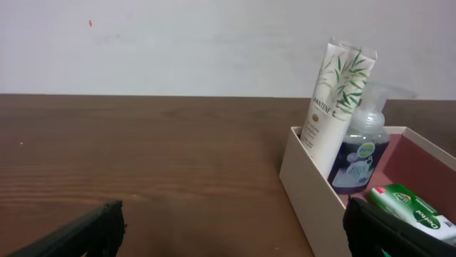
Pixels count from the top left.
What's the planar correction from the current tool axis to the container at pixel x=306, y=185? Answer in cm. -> right by 9.0 cm / down by 10.5 cm
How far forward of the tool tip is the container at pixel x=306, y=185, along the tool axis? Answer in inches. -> about 5.6 in
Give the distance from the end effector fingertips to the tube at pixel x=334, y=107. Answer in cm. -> about 19.6 cm
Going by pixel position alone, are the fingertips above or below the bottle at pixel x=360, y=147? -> below
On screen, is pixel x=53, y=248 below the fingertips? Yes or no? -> yes
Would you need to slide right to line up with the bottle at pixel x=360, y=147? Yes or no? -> yes
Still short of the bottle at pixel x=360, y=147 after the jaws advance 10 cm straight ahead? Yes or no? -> yes
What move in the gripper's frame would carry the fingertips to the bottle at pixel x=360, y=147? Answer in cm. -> right by 17.1 cm / down by 8.1 cm / forward by 18.7 cm
